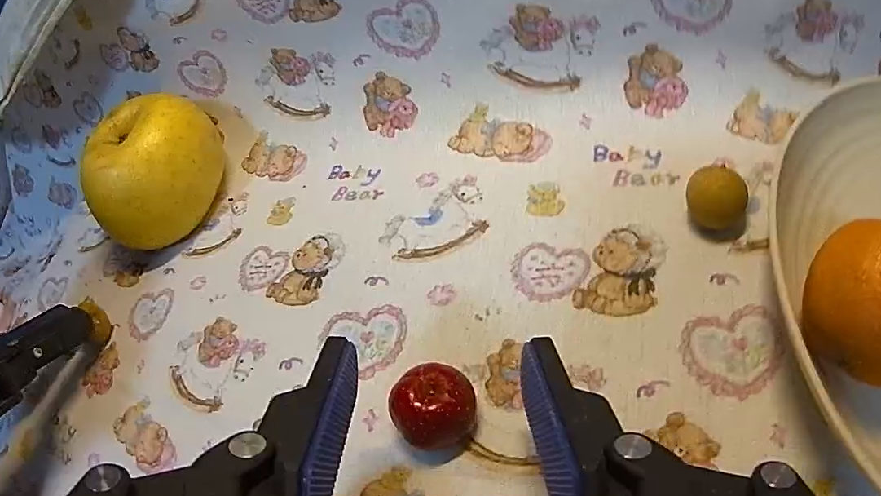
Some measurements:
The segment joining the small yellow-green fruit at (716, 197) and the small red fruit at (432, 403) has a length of 11.8 cm.
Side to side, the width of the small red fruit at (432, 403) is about 2.7 cm.
